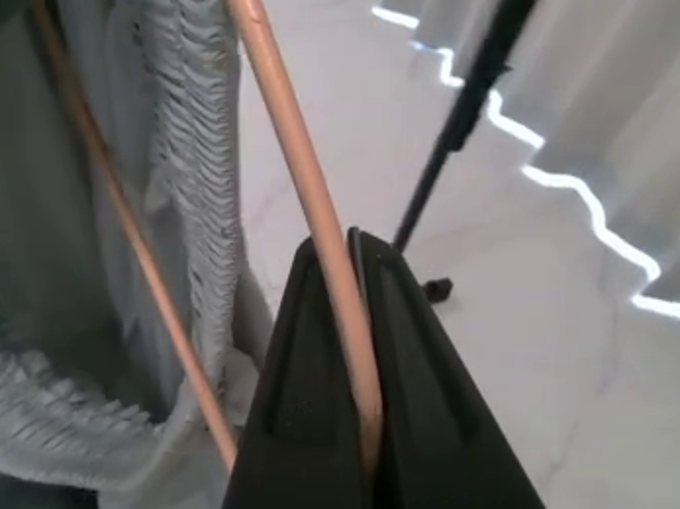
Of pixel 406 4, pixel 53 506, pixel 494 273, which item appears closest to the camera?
pixel 53 506

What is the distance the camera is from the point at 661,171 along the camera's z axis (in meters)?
1.428

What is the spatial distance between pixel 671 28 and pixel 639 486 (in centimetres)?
89.4

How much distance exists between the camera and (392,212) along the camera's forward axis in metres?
1.458

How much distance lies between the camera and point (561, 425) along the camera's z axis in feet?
3.982

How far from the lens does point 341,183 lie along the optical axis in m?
1.479

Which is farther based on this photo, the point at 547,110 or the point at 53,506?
the point at 547,110

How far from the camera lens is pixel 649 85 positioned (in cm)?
140.7

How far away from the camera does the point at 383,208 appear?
145.5cm

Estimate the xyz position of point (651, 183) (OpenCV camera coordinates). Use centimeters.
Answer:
(68.3, -15.7, 145.2)

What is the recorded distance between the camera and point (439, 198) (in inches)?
59.88

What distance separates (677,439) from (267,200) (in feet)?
3.104

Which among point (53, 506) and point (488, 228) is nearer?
point (53, 506)

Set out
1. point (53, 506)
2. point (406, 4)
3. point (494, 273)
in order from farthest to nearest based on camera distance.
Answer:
point (406, 4) > point (494, 273) > point (53, 506)

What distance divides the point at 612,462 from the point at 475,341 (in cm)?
32.6

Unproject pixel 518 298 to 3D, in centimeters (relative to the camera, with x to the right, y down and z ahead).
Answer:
(37.6, 9.5, 138.5)

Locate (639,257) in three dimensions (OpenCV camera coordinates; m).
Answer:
(0.690, 0.008, 1.519)

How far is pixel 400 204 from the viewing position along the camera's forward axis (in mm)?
1476

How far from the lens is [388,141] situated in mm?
1606

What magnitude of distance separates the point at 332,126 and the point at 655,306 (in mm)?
850

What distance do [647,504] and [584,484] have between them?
0.117 metres

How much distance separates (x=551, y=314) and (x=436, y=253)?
0.274 metres
